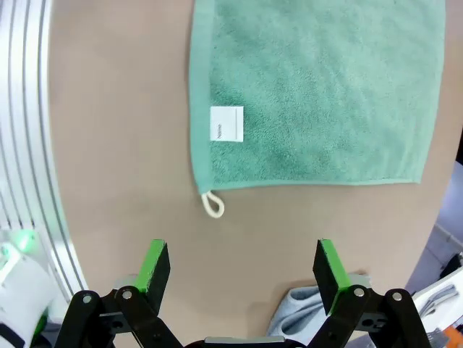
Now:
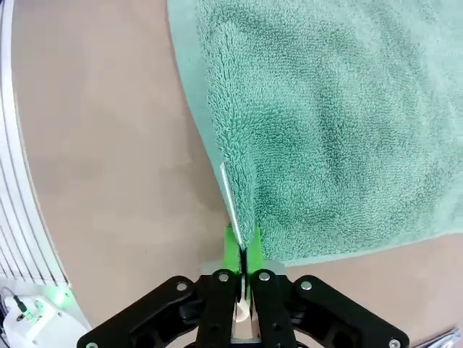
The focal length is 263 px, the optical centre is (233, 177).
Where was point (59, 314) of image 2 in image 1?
[23, 258]
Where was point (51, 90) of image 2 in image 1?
[79, 51]
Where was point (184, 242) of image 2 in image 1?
[161, 164]
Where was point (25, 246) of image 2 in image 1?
out of view
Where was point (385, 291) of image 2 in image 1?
[298, 219]
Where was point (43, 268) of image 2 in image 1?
[12, 212]
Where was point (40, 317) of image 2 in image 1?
[6, 261]
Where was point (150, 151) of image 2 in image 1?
[147, 100]
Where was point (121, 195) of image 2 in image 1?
[122, 129]
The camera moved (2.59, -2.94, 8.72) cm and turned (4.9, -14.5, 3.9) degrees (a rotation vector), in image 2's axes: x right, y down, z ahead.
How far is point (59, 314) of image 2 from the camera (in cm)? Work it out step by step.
Same point in image 1: (23, 258)
Lens distortion: too large to triangulate
Depth ≈ 33.7 cm
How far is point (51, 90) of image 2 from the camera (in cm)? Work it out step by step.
Same point in image 1: (79, 51)
Lens distortion: too large to triangulate
Depth ≈ 13.1 cm
